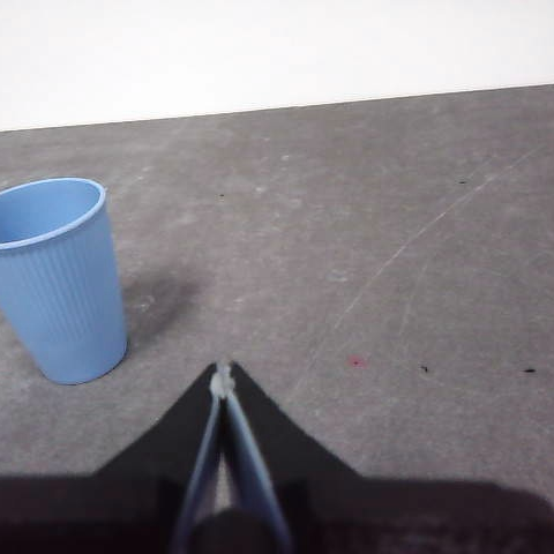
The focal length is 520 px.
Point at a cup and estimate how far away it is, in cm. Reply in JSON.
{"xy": [36, 241], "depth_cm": 25.2}
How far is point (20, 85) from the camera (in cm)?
81.5
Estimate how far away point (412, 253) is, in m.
0.389
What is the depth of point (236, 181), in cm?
55.2
